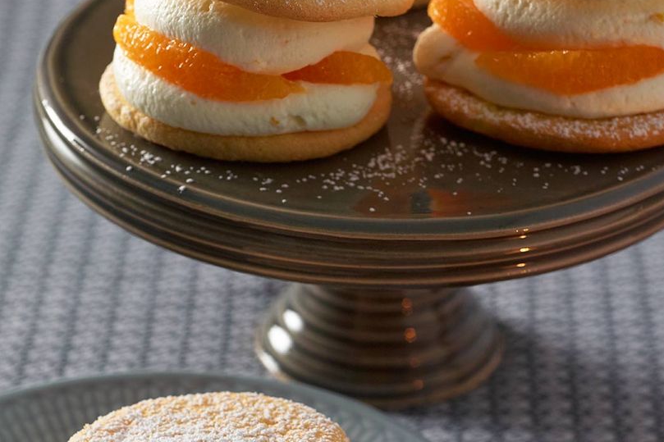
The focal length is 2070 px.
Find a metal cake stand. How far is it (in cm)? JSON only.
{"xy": [369, 220], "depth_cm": 46.8}
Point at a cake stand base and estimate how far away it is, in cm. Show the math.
Location: (380, 343)
Endpoints: (257, 335), (501, 350)
Span in pixels = √((501 - 257)² + (350 - 335)²) = 244 px
True span ≈ 6.9 cm
Distance = focal length · true span / span in pixels = 2070 · 6.9 / 244 = 58.5 cm
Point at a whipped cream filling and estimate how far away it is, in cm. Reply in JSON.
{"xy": [586, 104], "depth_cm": 49.8}
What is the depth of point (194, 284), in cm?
63.0
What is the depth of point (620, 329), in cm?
60.6
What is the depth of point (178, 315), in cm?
61.5
